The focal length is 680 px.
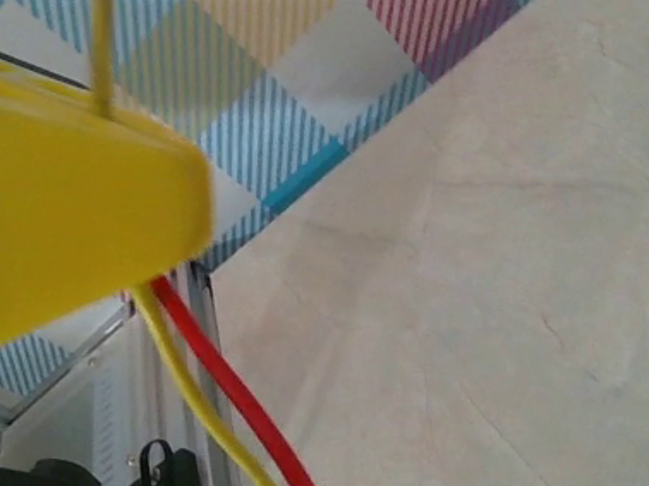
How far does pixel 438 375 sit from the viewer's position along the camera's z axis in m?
0.37

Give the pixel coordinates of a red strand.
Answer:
(265,440)

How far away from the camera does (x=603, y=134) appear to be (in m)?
0.40

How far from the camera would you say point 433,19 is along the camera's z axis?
55.6 centimetres

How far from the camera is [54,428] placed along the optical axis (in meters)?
0.62

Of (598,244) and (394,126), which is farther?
(394,126)

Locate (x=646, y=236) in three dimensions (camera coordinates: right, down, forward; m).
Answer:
(0.153, -0.002, 0.343)

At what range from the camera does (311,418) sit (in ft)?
1.36

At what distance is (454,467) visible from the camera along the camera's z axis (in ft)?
1.10

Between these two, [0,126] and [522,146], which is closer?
[0,126]

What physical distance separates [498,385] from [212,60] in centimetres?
33.0

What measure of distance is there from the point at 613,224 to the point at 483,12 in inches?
10.54

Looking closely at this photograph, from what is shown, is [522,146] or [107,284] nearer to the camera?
[107,284]

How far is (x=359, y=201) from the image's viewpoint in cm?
50.4

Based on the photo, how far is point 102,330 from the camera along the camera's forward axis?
25.72 inches

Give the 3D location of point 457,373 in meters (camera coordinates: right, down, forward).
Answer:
(0.071, 0.070, 0.366)

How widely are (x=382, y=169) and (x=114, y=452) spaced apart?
311mm
